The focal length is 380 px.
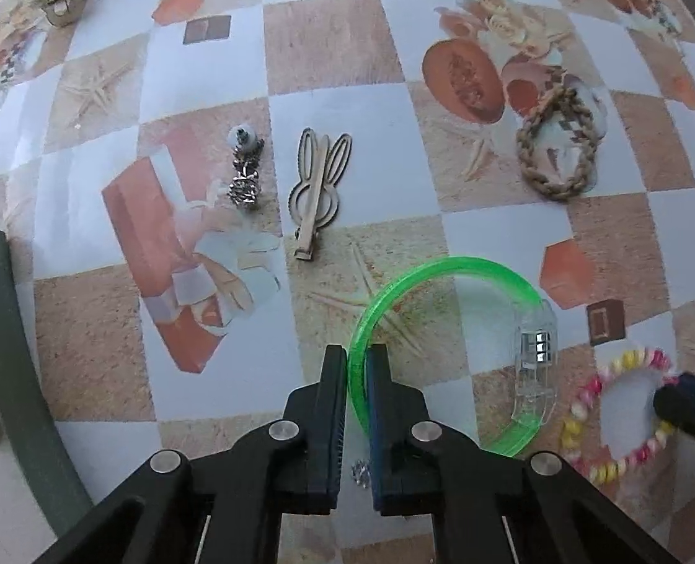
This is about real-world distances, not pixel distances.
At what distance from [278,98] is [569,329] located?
6.55 inches

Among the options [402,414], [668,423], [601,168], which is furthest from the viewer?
[601,168]

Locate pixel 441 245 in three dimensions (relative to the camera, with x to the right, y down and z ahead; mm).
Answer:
(38, -15, 150)

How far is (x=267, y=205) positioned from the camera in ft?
0.489

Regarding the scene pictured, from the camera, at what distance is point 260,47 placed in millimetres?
159

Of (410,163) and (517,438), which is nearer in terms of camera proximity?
(517,438)

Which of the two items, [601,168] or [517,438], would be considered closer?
[517,438]

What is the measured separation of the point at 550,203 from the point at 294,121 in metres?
0.122

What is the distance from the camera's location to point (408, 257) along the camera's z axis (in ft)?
0.490

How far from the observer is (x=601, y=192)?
158 millimetres

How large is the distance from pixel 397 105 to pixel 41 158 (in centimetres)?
18.6

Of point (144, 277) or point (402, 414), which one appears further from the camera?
point (144, 277)

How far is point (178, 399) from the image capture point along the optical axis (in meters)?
0.138

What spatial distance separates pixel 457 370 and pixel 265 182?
0.108 m

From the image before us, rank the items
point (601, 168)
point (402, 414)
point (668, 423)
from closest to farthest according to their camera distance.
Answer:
point (402, 414)
point (668, 423)
point (601, 168)

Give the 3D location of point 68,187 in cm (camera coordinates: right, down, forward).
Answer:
(-13.6, -4.3, 14.5)

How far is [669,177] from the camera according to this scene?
16.3cm

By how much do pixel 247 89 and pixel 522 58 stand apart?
14.6 centimetres

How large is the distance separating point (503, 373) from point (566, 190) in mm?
88

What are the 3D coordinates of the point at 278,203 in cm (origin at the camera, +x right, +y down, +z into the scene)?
(-2.8, -3.1, 14.9)

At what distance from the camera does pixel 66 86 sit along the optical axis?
15.1 cm

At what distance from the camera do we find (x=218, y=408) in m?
0.138

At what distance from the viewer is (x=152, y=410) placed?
13.6cm
